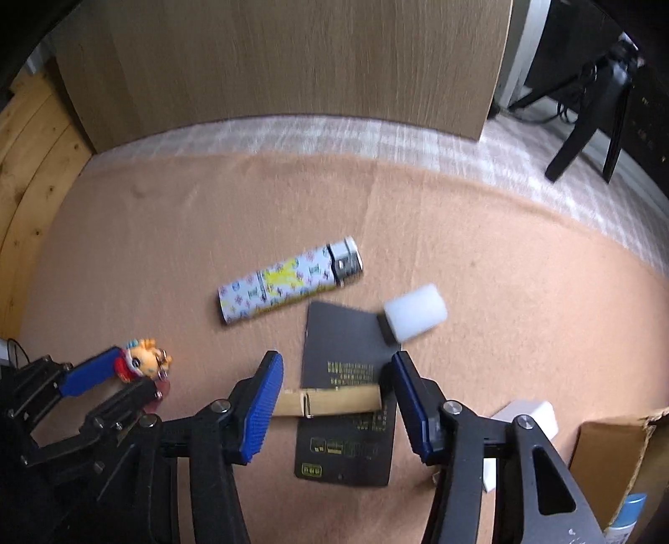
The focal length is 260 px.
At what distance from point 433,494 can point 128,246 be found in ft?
0.947

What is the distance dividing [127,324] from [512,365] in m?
0.263

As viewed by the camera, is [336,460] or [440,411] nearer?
[440,411]

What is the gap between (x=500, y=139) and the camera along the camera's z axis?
0.178 meters

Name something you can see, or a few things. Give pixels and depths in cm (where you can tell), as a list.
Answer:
- white patterned lighter (289,282): 13.6 cm
- white foam cylinder (416,311): 12.4 cm
- black card (343,348): 13.2 cm
- white block (545,419)
- cardboard box (611,447)
- toy (141,360): 12.1 cm

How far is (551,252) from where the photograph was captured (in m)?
0.138

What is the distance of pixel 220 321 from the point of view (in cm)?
14.3

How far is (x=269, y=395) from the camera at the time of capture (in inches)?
3.71

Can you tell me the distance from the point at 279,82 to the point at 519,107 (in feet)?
0.873

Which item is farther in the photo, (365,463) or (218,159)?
(218,159)

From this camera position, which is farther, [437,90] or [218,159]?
[218,159]

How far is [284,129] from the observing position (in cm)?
19.4

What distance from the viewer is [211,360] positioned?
13.6cm

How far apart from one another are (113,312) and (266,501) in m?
0.180

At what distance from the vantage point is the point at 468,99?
14.4 cm

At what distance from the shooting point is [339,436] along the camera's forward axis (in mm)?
118

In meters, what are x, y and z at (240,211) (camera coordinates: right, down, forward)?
(-0.066, -0.055, 0.165)

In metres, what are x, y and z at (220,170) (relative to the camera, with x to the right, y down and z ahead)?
(-0.094, -0.098, 0.181)
